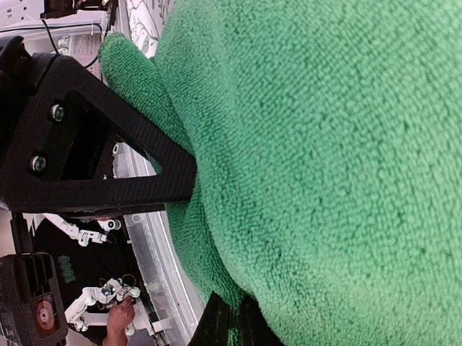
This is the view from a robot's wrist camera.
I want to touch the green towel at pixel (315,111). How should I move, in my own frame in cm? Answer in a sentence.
I'd say 1.3 cm to the right, 7.9 cm up and 2.2 cm back.
